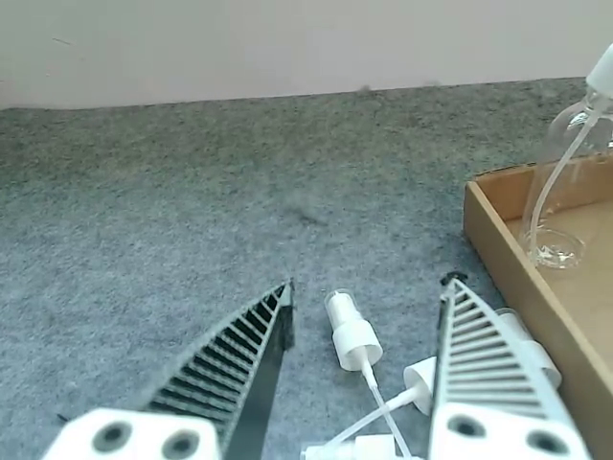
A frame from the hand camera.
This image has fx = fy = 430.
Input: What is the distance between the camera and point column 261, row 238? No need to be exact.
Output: 31 centimeters
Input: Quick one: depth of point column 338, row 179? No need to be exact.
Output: 34 centimeters
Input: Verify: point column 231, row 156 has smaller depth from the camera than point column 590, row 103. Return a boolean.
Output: false
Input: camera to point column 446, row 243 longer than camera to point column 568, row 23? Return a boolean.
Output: false
